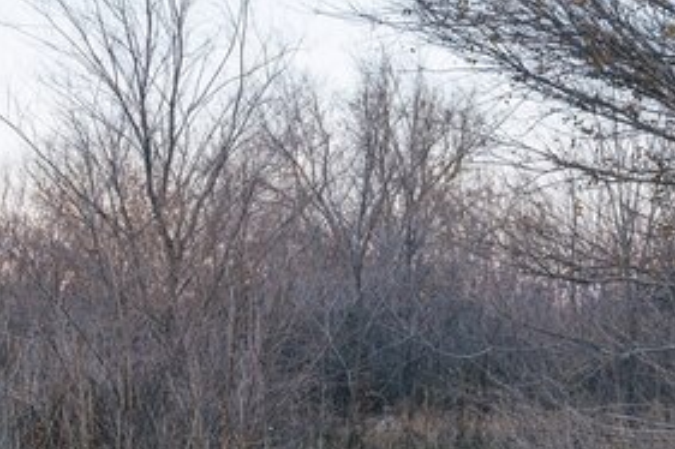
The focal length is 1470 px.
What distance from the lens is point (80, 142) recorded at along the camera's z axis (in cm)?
1281

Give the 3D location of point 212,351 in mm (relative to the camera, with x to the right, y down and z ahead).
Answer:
(-885, 909, 10641)

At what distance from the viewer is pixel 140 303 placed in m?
11.2

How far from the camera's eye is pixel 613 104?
24.7ft

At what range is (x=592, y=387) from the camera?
9050 mm

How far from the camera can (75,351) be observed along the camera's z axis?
36.3ft

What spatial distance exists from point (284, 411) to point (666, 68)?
511 centimetres

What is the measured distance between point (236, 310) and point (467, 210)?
2438mm

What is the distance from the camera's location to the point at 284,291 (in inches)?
450

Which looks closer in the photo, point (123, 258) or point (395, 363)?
point (123, 258)

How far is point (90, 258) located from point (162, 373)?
1.31 m

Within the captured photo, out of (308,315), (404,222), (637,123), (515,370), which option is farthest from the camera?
(404,222)

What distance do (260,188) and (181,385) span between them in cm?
219

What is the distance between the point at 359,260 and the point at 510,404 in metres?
12.1

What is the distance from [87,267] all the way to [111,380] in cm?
106

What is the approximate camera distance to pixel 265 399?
10.8 m

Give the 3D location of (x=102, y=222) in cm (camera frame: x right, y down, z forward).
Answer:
(-184, -2, 1179)

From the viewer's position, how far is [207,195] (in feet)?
39.5

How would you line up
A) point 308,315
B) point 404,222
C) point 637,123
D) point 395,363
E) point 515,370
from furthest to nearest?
point 404,222 > point 395,363 > point 308,315 > point 515,370 > point 637,123

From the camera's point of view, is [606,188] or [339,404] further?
[339,404]

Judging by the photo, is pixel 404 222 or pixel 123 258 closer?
pixel 123 258

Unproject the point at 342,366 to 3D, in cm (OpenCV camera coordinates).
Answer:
(5, 149, 1554)

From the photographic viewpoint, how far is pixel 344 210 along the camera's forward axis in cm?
2531
